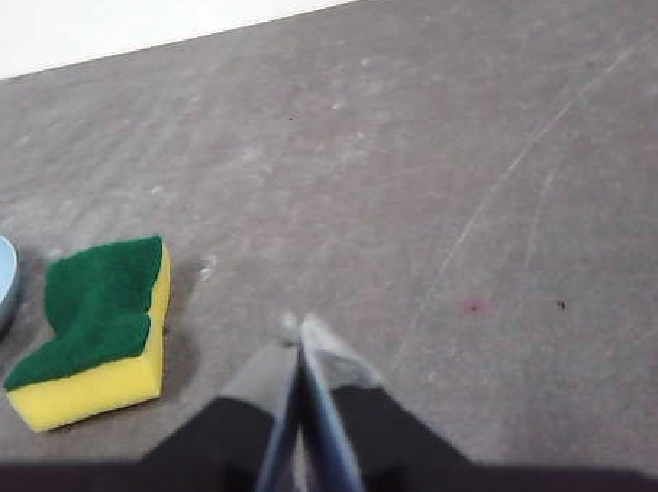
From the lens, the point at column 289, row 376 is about 10.6 cm away.
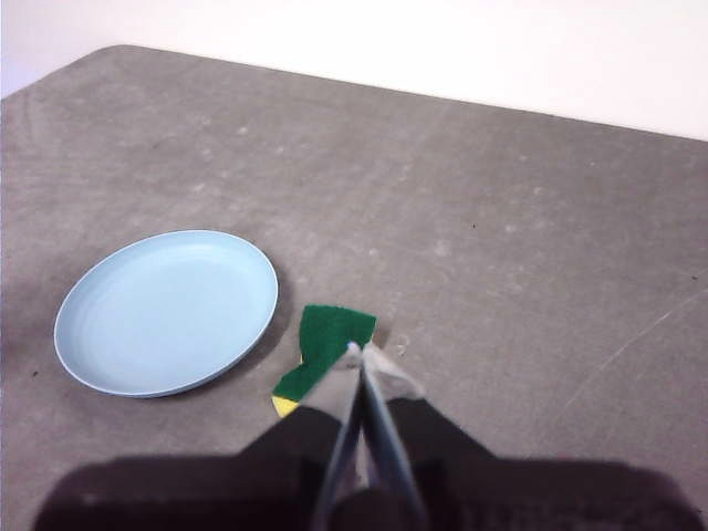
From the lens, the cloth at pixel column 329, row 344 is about 42.0 cm away.
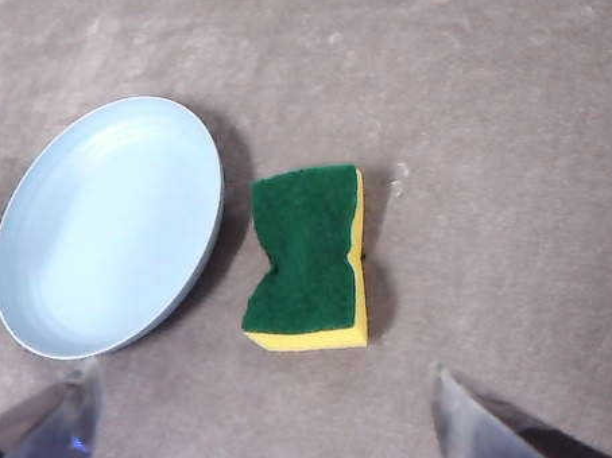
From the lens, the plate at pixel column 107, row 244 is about 43.9 cm away.
